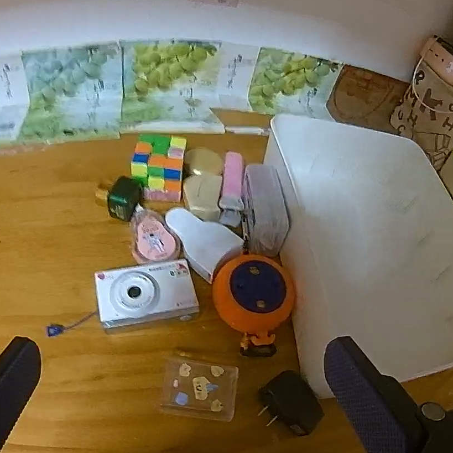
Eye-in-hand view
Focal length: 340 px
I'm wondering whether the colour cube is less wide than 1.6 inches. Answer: no
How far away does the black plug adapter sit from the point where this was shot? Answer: 10.8 inches
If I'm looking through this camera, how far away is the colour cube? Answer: 14.8 inches
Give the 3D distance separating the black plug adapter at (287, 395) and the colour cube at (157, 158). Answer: 11.0 inches
